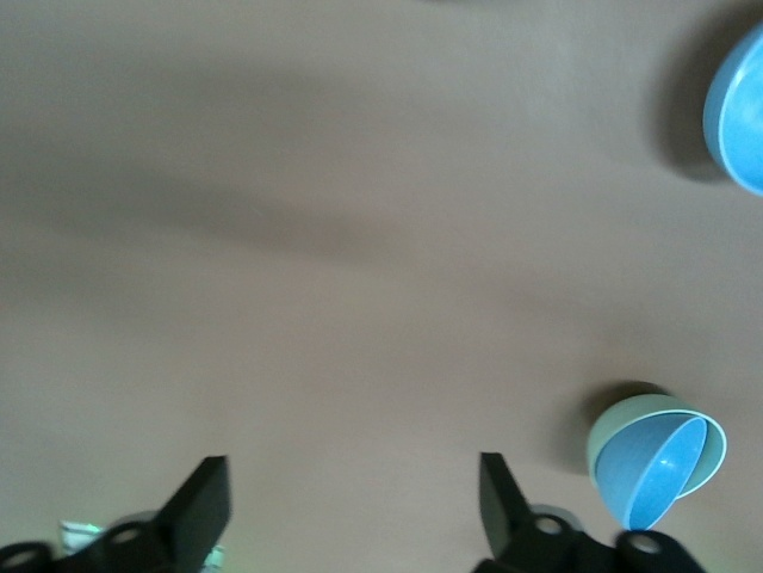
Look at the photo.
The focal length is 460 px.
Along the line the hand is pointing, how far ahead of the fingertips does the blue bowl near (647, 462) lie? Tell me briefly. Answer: 243 mm forward.
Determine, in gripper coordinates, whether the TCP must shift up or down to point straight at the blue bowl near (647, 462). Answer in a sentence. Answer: In the tool frame, the vertical direction toward the blue bowl near (647, 462) is down.
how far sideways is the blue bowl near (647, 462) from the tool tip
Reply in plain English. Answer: 249 mm to the right to line up with the blue bowl near (647, 462).
